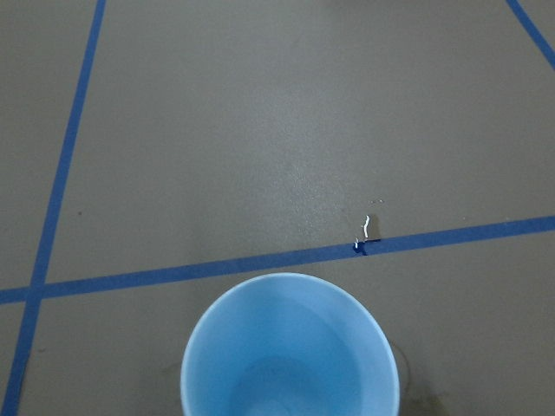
Give the depth of the point at (264,395) relative to the camera.
A: 207 mm
B: 98 mm
C: 142 mm
D: 68 mm
A
From where the camera sits, does the point at (108,81) lie nearer than the point at (78,308)?
A: Yes
B: No
B
Tell me how far into the scene the point at (205,83) sits, measured from the camera.
A: 340 mm
B: 636 mm
C: 182 mm
A
checking depth order, the point at (246,77) or the point at (15,42) nearer the camera?
A: the point at (246,77)
B: the point at (15,42)
A
Along the viewing direction, how far away is the point at (368,14)?
A: 207 mm
B: 370 mm
C: 1182 mm
D: 662 mm
B
